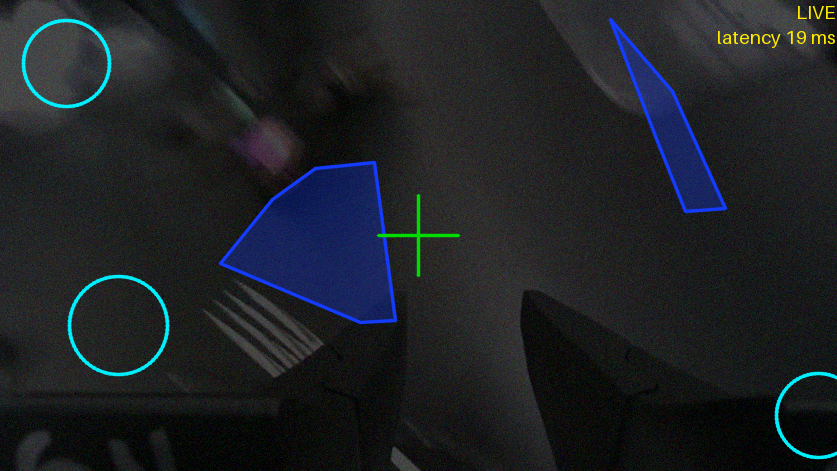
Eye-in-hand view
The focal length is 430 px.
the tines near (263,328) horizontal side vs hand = Left.
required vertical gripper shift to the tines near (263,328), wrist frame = Down 7 centimetres.
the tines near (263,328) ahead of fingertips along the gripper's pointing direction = 10 centimetres.
